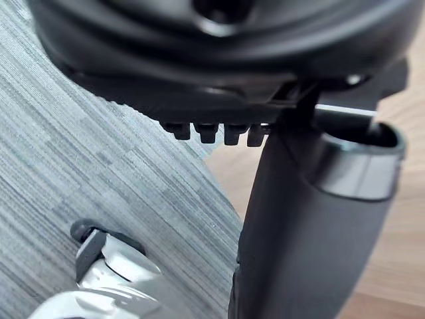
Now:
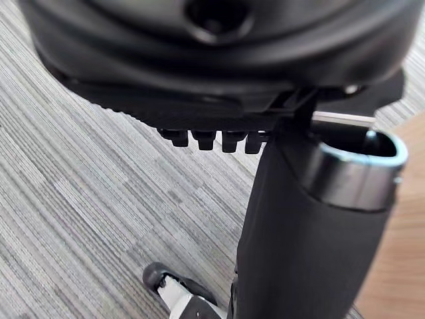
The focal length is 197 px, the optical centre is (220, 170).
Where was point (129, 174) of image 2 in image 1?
[52, 133]
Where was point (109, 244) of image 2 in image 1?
[33, 202]
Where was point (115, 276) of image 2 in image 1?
[41, 232]
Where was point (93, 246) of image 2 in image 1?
[15, 204]
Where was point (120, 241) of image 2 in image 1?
[44, 199]
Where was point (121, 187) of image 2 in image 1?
[43, 146]
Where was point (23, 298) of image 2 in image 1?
out of view
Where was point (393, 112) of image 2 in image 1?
hidden
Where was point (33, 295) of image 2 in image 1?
out of view
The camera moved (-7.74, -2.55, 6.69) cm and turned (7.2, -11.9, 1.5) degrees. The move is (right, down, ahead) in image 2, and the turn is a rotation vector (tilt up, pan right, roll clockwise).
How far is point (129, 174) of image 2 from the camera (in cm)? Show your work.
In image 1: (52, 133)
Lens distortion: small
Corrected for the turn = (52, 133) rotated by (-7.2, 11.9, -1.5) degrees = (114, 165)
Shift in x = 114 - 129 = -15 px
Pixels from centre = 114 - 220 = -106 px
Depth = (focal length * move right - pixels from centre * move ahead) / shift = (197 * (-7.74) - (-106) * 6.69) / (-15) = (-1524.78 - (-709.14)) / (-15) = -815.64 / (-15) = 54.4 cm
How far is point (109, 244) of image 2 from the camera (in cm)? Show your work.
In image 1: (33, 202)
Lens distortion: small
Corrected for the turn = (33, 202) rotated by (-7.2, 11.9, -1.5) degrees = (96, 225)
Shift in y = 225 - 244 = -19 px
Pixels from centre = 225 - 170 = 55 px
Depth = (focal length * move down - pixels from centre * move ahead) / shift = (197 * (-2.55) - 55 * 6.69) / (-19) = (-502.35 - 367.95) / (-19) = -870.3 / (-19) = 45.8 cm
